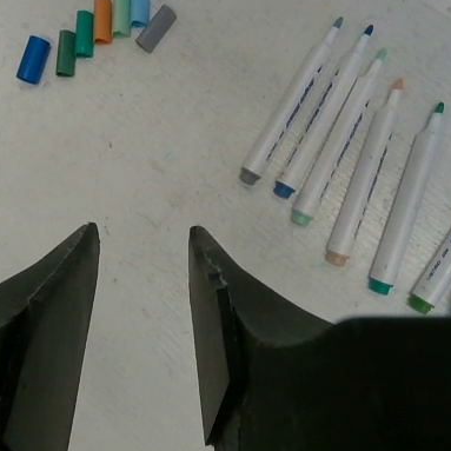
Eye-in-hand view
Prompt: Quick check: fingertips to the white pen at pixel (259, 156), along the approach axis, how far? Round it. Write numbers in words.
Response: eleven centimetres

Prompt: Forward distance along the gripper's axis, fingertips to the green cap at pixel (416, 303)? Round it. Write numbers in words.
Response: three centimetres

